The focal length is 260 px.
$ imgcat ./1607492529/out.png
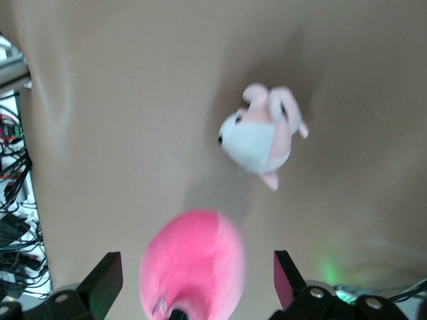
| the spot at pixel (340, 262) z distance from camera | 74.6 centimeters |
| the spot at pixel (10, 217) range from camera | 83.1 centimeters |
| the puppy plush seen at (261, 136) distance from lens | 37.6 centimeters |
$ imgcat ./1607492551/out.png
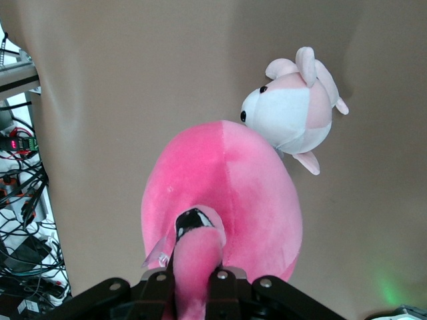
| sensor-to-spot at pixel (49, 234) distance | 76.8 centimeters |
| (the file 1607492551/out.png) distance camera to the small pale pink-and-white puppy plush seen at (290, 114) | 30.0 centimeters |
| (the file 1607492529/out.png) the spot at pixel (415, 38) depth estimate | 41.4 centimeters |
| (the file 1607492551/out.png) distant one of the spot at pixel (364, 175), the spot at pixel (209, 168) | The spot at pixel (364, 175) |
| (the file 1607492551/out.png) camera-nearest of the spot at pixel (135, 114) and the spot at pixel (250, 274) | The spot at pixel (250, 274) |
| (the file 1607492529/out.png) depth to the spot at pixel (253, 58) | 45.9 centimeters |
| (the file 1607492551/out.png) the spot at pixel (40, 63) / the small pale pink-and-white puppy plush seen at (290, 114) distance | 48.1 centimeters |
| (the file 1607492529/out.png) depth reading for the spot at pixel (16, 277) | 103.5 centimeters |
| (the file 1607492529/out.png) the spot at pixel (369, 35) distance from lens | 41.9 centimeters |
